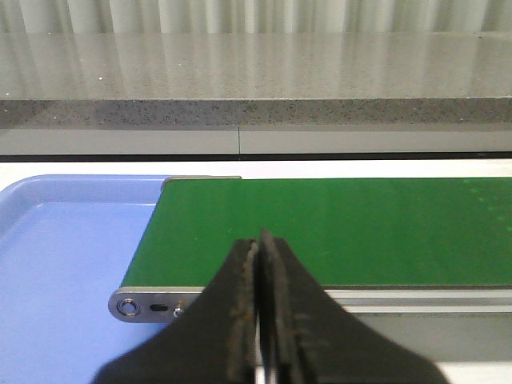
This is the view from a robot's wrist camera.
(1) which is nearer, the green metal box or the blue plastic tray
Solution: green metal box
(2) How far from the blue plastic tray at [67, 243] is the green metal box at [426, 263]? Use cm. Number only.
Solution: 33.9
